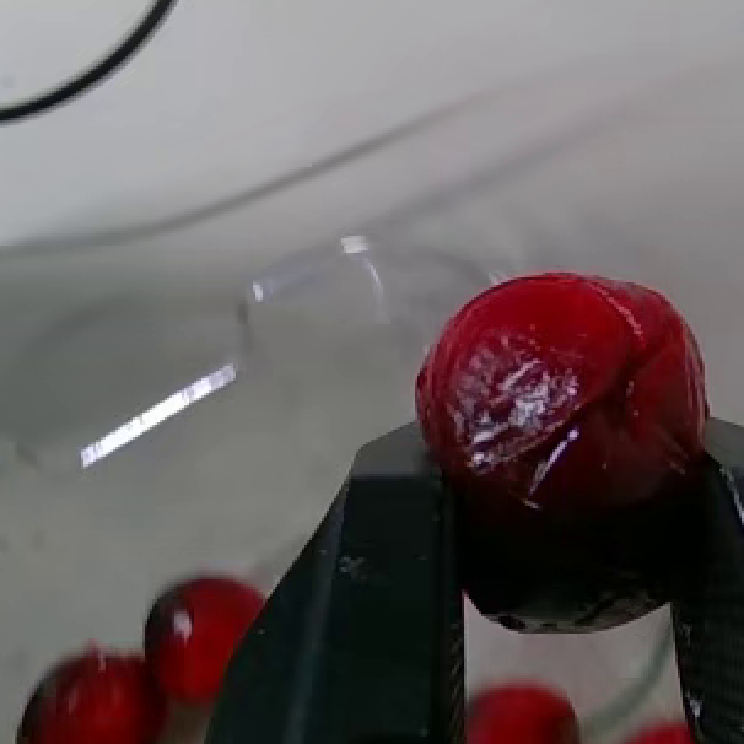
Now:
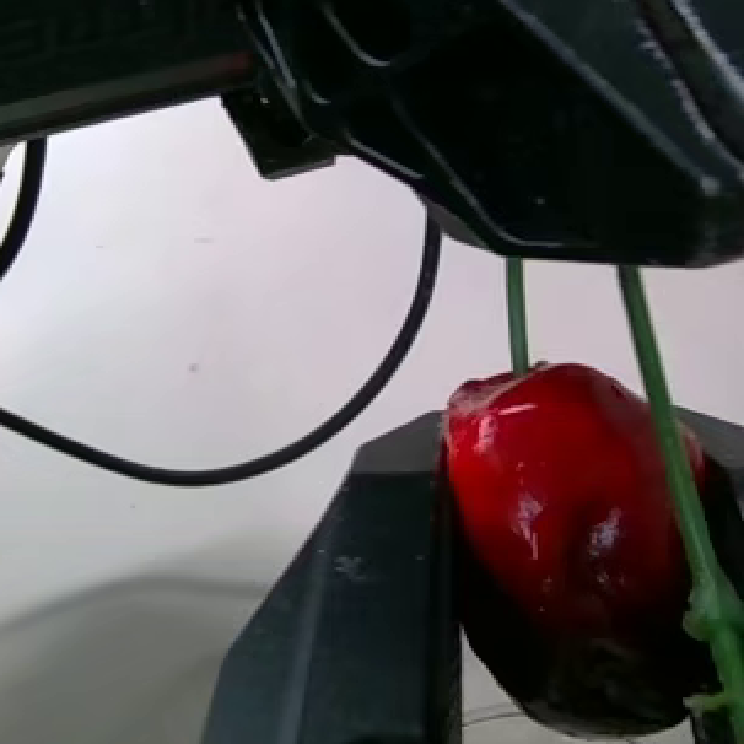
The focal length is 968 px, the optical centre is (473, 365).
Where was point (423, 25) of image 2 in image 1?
moved
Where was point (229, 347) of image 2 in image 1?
[39, 50]
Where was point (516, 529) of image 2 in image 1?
moved
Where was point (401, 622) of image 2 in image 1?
on the gripper
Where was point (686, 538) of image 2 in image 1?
on the gripper
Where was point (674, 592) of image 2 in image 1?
on the gripper
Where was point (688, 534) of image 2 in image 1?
on the gripper
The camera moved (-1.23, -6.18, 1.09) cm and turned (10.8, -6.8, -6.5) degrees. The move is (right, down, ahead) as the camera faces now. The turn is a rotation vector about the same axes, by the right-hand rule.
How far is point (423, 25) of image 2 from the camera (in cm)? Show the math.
Same point in image 1: it moved, so can't triangulate
Depth ≈ 6.6 cm
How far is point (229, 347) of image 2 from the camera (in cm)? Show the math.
Same point in image 1: (39, 50)
Lens distortion: small
Without the rotation = (39, 50) rotated by (-10.8, 6.8, 6.5) degrees = (211, 214)
Shift in y = 214 − 347 = -133 px
Pixels from centre = 214 − 365 = -151 px
Depth = (focal length × move down − pixels from centre × move ahead) ÷ shift = (968 × (-6.18) − (-151) × 1.09) ÷ (-133) = (-5982.24 − (-164.59)) ÷ (-133) = -5817.65 ÷ (-133) = 43.7 cm
